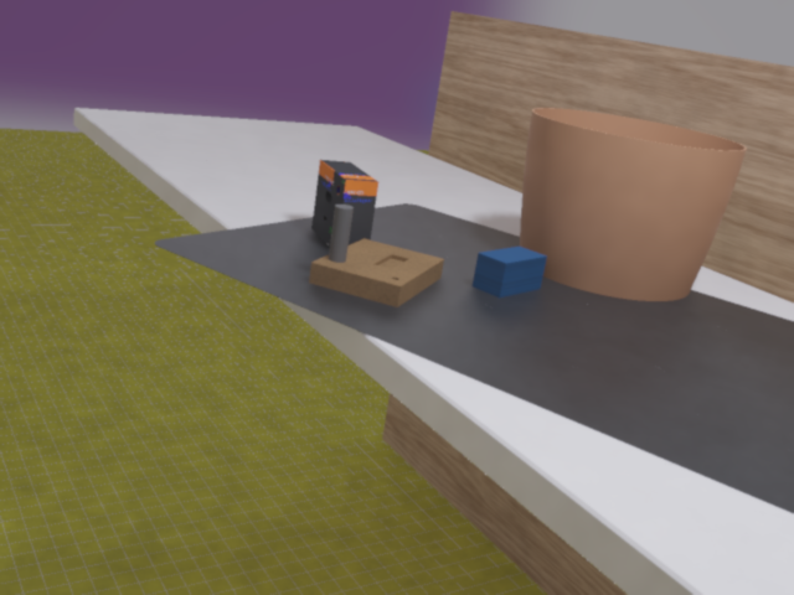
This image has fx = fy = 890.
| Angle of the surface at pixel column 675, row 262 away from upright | 8 degrees |
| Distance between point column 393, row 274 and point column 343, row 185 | 130 mm |
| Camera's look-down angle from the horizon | 18 degrees |
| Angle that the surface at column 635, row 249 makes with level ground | 82 degrees |
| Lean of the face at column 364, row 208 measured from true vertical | 0 degrees |
